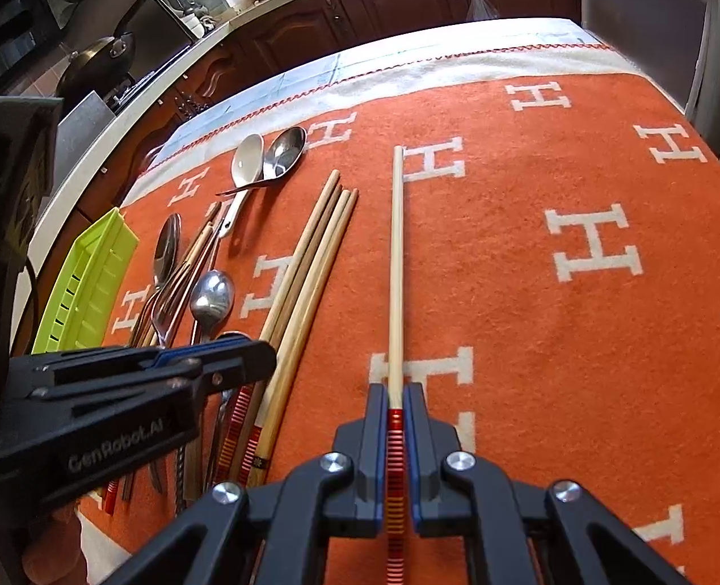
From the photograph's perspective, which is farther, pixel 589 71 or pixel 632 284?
pixel 589 71

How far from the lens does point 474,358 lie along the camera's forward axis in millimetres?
137

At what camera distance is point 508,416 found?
11.9 cm

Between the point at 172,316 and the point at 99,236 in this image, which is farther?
the point at 99,236

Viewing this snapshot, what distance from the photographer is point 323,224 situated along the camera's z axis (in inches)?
8.17

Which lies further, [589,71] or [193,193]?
[193,193]

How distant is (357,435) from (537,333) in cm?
8.7

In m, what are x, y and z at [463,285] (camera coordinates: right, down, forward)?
(0.048, -0.003, 0.156)

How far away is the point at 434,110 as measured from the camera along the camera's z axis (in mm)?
239

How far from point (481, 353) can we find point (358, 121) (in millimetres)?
220

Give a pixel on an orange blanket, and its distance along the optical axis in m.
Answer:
(592, 366), 0.114 m

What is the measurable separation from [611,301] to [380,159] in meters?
0.17

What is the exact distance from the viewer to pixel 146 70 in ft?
2.49

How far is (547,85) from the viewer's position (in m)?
0.21

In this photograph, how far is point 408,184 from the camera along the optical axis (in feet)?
0.67

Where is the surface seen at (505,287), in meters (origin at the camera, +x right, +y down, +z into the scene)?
(0.066, -0.002, 0.147)

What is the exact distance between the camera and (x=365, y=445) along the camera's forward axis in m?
0.09

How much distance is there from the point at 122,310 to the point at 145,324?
6.2cm
